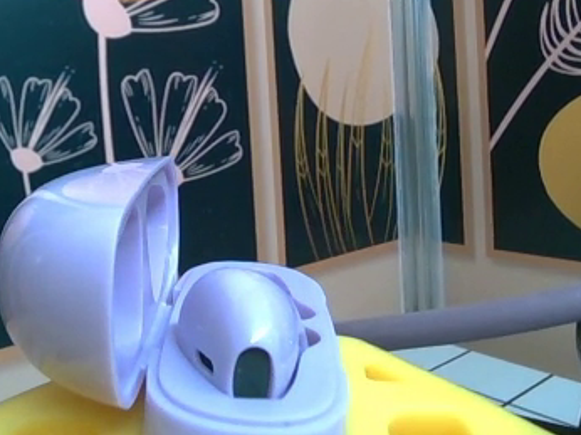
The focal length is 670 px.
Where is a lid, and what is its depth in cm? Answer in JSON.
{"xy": [88, 252], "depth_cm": 6.5}
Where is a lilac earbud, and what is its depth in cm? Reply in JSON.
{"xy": [240, 333], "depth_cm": 6.4}
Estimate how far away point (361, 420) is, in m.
0.068
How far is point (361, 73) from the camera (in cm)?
86.9
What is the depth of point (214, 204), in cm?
72.6
